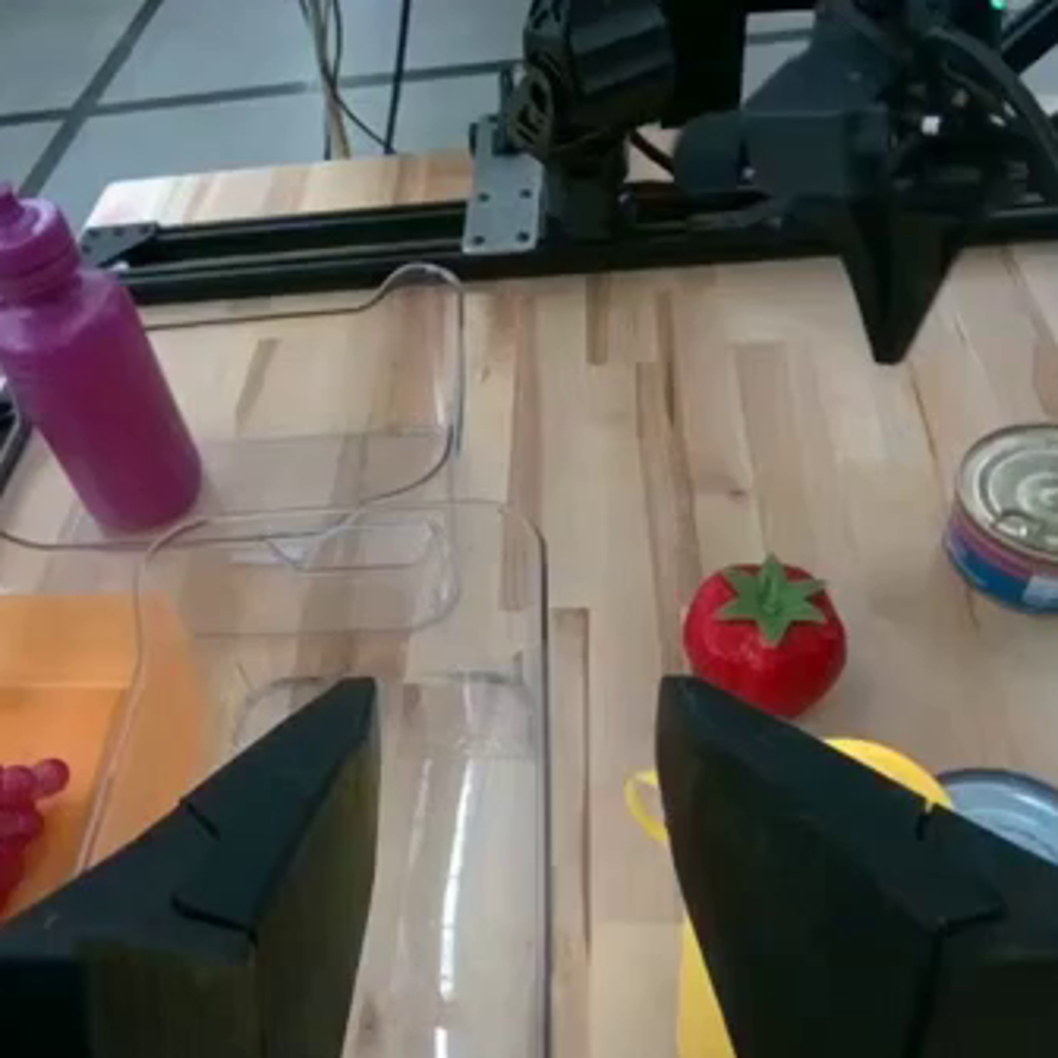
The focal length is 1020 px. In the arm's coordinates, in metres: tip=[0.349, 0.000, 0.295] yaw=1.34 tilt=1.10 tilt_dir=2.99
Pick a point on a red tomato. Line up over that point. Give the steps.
Red tomato: at (760, 631)
Spot straight below the gripper: below the picture
Offset right in the picture ~ 0.083 m
Offset up in the picture ~ 0.189 m
Picture right, in the arm's axes = (cos(yaw), sin(yaw)) = (cos(1.34), sin(1.34)) = (0.229, 0.973)
Picture up, in the arm's axes = (-sin(yaw), cos(yaw)) = (-0.973, 0.229)
Move = offset right * picture right + offset up * picture up = 0.083 * (0.229, 0.973) + 0.189 * (-0.973, 0.229) = (-0.165, 0.124) m
New position = tip + move = (0.349, 0.000) + (-0.165, 0.124) = (0.184, 0.124) m
Length of the move = sqrt((-0.165)**2 + 0.124**2) = 0.206 m
Lined up before the move (within 0.02 m)? 0.206 >= 0.02, so no
